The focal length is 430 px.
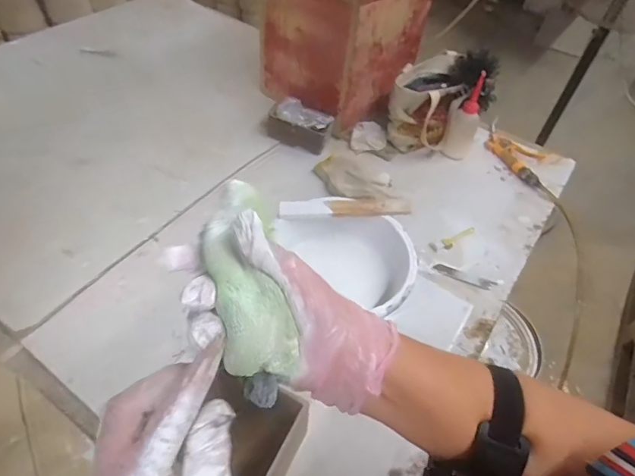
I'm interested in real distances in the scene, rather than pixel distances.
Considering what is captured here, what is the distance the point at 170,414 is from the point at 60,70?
1.106m

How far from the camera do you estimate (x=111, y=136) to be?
964 millimetres

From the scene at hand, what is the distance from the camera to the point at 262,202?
81.5cm

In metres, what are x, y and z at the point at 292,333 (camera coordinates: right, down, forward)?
(-0.015, 0.058, 0.262)

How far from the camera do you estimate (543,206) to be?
825 mm

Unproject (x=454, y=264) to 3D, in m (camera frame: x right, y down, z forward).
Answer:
(0.232, 0.046, 0.724)

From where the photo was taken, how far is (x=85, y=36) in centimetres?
110.9

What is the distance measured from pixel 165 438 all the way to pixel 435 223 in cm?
66.0

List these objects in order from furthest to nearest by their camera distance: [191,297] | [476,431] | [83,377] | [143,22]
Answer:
[143,22] > [83,377] > [476,431] > [191,297]

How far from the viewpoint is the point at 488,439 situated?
263mm

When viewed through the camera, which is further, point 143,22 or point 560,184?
point 143,22

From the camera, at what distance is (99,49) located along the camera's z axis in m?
1.125

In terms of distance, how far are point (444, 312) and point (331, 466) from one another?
0.281m

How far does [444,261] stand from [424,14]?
1.758 feet

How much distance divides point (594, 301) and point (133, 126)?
162.0 centimetres

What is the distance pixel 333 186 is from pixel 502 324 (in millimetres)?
633

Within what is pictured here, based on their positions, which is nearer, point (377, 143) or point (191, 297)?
point (191, 297)

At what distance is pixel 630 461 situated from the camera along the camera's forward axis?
21.7 centimetres

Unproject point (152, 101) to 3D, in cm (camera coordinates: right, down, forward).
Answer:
(-39.7, -33.0, 106.7)

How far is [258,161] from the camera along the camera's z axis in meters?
0.846

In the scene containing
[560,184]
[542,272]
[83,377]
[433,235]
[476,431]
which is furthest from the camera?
[542,272]

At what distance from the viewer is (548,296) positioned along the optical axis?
4.948ft
